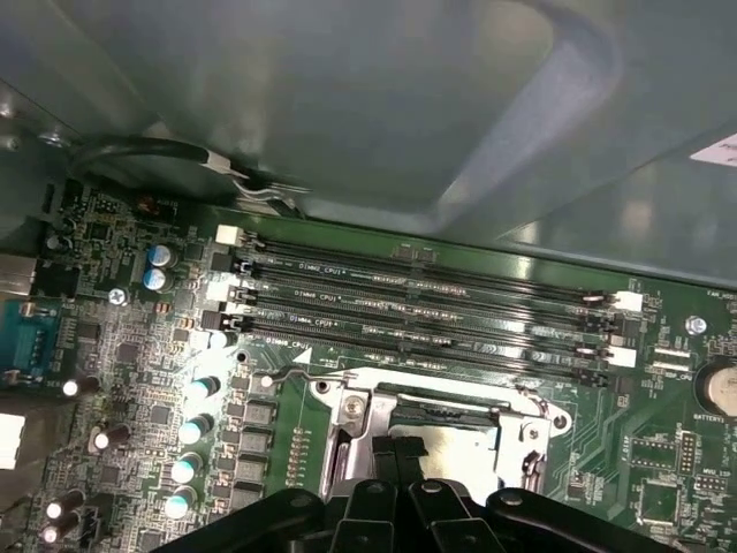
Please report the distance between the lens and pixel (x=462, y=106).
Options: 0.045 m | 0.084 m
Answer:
0.084 m
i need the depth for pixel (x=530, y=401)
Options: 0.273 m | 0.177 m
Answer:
0.177 m
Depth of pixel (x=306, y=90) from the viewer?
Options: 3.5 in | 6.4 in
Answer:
3.5 in
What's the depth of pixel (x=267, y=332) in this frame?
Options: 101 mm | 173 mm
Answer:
173 mm
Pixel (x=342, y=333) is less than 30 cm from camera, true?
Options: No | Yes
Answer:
Yes
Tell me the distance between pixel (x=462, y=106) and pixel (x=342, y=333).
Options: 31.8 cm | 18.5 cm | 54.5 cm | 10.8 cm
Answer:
10.8 cm
